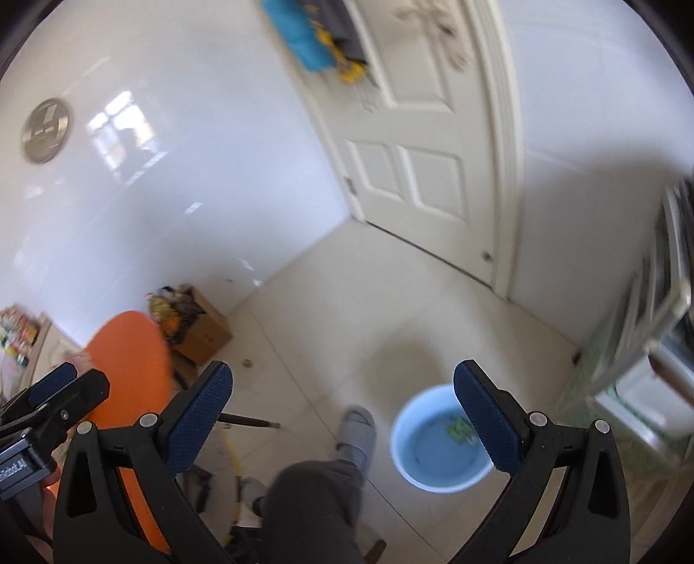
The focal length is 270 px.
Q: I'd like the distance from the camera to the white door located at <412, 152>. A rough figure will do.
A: About 825 millimeters from the camera.
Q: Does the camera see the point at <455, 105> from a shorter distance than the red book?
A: I can't see the red book here.
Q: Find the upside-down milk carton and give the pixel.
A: I don't see any upside-down milk carton in this image.
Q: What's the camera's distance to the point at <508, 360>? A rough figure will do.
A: The point at <508, 360> sits about 772 millimeters away.
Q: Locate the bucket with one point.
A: <433, 447>
